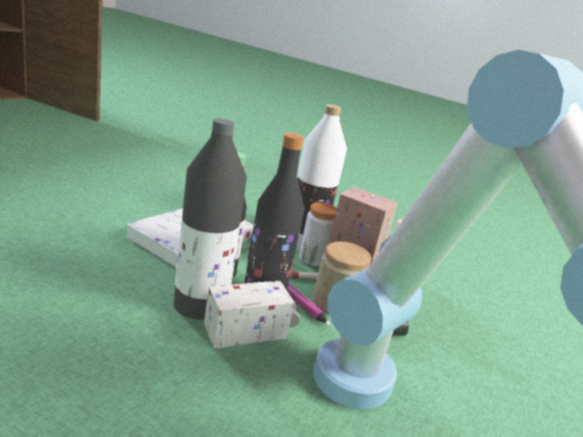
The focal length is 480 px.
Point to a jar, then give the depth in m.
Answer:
(317, 233), 0.963 m

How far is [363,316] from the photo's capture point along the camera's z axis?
60.9 centimetres

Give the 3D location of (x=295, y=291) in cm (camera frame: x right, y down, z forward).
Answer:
(0.7, 13.1, 86.8)

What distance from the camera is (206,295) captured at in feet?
2.499

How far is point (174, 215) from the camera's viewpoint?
3.402 ft

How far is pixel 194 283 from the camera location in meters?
0.752

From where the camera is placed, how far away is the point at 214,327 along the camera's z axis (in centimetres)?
71.8

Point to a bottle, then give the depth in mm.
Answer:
(321, 164), 970 mm

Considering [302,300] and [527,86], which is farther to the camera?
[302,300]

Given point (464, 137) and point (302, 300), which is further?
point (302, 300)

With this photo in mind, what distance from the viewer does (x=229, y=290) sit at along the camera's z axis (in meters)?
0.745

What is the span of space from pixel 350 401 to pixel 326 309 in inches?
8.50

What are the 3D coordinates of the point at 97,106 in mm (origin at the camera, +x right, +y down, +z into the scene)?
(-622, -361, 1607)

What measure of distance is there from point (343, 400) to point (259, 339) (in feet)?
0.544

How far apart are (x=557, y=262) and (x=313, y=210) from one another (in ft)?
2.434

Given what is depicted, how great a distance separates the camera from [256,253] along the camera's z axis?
786 mm

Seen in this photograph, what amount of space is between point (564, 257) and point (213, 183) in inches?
42.05

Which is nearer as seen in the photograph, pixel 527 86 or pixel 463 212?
pixel 527 86

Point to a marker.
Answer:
(306, 304)

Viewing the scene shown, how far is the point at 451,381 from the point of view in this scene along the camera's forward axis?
2.436 ft
